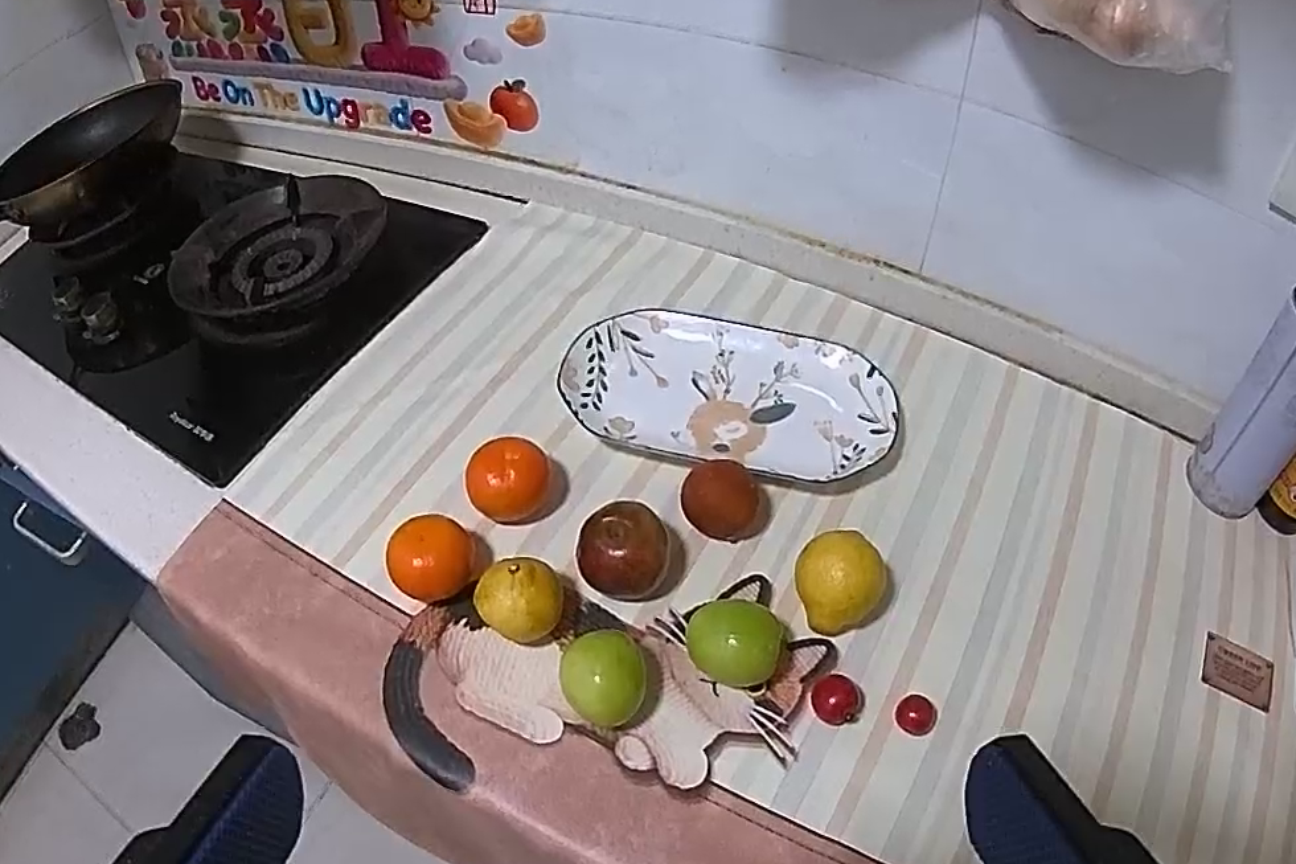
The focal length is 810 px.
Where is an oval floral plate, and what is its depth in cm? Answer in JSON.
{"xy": [796, 408], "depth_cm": 65.2}
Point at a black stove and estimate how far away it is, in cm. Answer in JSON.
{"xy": [195, 311], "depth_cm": 69.2}
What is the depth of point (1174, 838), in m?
0.43
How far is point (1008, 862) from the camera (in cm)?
9.3
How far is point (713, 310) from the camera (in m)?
0.73
